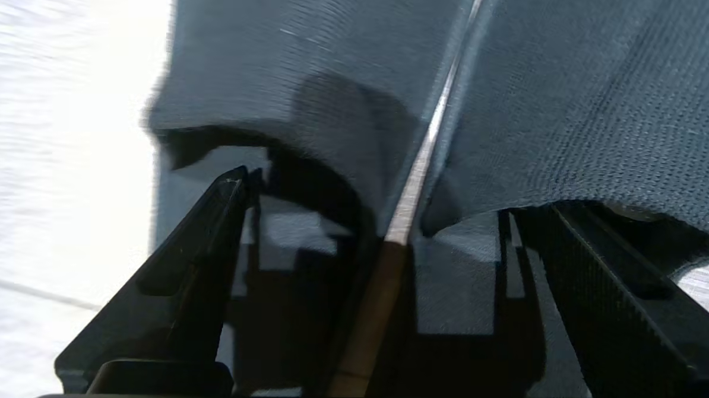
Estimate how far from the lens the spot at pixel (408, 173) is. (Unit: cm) 9.9 cm
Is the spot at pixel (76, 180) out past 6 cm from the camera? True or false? true
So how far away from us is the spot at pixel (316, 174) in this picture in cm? 9.9 cm
